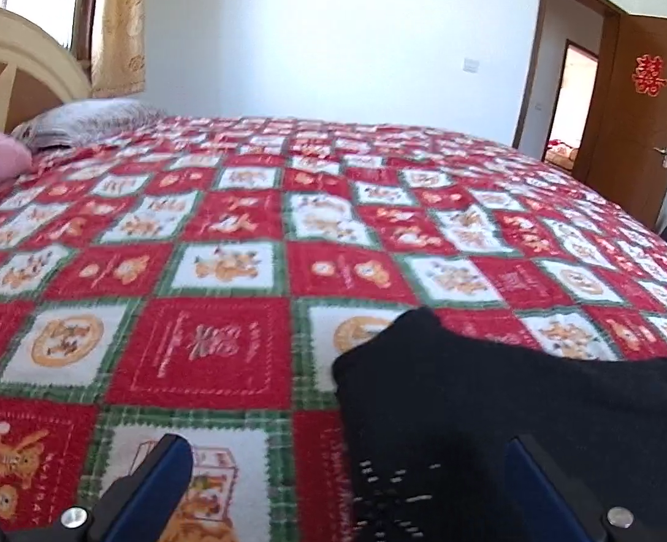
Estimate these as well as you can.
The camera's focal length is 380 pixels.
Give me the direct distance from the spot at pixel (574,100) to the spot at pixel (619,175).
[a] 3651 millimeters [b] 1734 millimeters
b
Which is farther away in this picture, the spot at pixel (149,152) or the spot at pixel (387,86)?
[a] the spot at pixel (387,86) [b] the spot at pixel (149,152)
a
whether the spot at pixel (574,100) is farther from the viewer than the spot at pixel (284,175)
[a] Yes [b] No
a
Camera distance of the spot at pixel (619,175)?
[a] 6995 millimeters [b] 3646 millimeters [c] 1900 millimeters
c
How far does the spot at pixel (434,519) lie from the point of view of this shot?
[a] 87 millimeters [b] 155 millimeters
a
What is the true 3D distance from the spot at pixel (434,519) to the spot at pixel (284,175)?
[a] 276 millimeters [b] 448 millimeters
b
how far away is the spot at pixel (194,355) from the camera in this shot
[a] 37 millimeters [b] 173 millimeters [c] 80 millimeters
b
